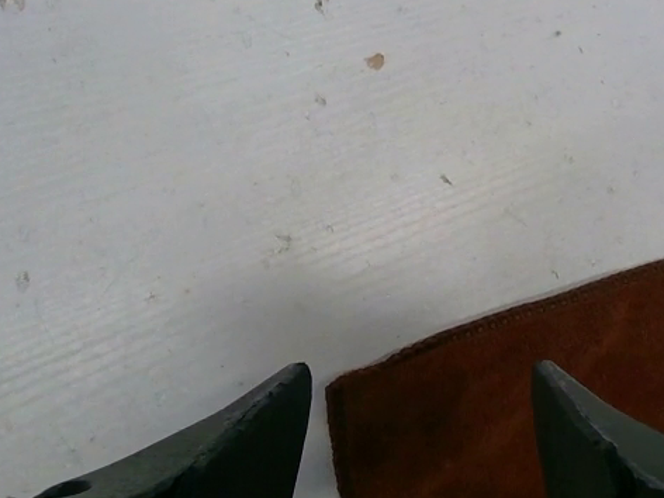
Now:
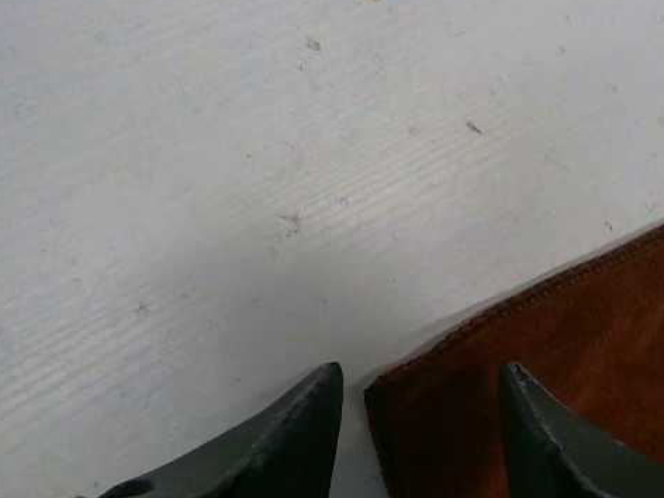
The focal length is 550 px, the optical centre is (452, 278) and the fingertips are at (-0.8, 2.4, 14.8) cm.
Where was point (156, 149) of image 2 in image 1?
[182, 171]
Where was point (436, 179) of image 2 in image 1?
[410, 219]
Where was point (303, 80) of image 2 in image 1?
[308, 127]
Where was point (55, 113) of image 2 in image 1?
[106, 134]
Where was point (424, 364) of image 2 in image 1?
[379, 371]
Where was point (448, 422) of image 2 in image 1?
[394, 424]
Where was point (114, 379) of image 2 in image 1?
[121, 352]
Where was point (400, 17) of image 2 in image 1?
[394, 85]
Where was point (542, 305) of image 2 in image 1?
[488, 335]
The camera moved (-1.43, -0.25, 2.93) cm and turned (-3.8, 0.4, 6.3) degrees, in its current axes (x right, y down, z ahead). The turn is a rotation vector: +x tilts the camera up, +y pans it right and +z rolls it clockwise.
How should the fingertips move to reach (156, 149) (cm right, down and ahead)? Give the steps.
Match in image 1: (182, 171)
Lens distortion: small
Corrected for the turn = (182, 171) rotated by (3.8, -0.4, -6.3) degrees = (161, 163)
Parallax in y = 163 - 149 = 14 px
Pixels from centre = 163 - 278 = -115 px
Depth = (focal length · move down - pixels from centre · move ahead) / parallax = (550 · (-0.25) - (-115) · 2.93) / 14 = (-137.5 - (-336.95)) / 14 = 199.45 / 14 = 14.2 cm
Right of the camera = (x - centre x) · depth / focal length = (156 - 452) · 14.2 / 550 = -7.6 cm
Down from the camera = (y - centre y) · depth / focal length = (149 - 278) · 14.2 / 550 = -3.3 cm
Offset = (right, down, depth) - fingertips = (-7.6, -3.3, 14.2) - (-0.8, 2.4, 14.8) = (-6.8, -5.7, -0.6) cm
Between the fingers? no
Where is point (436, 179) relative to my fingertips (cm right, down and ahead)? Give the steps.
Match in image 1: (410, 219)
Lens distortion: small
Corrected for the turn = (410, 219) rotated by (3.8, -0.4, -6.3) degrees = (397, 187)
Parallax in x = 397 - 436 = -39 px
Pixels from centre = 397 - 452 = -55 px
Depth = (focal length · move right - pixels from centre · move ahead) / parallax = (550 · (-1.43) - (-55) · 2.93) / (-39) = (-786.5 - (-161.15)) / (-39) = -625.35 / (-39) = 16.0 cm
Right of the camera = (x - centre x) · depth / focal length = (436 - 452) · 16.0 / 550 = -0.5 cm
Down from the camera = (y - centre y) · depth / focal length = (179 - 278) · 16.0 / 550 = -2.9 cm
Offset = (right, down, depth) - fingertips = (-0.5, -2.9, 16.0) - (-0.8, 2.4, 14.8) = (0.3, -5.3, 1.2) cm
Between the fingers? no
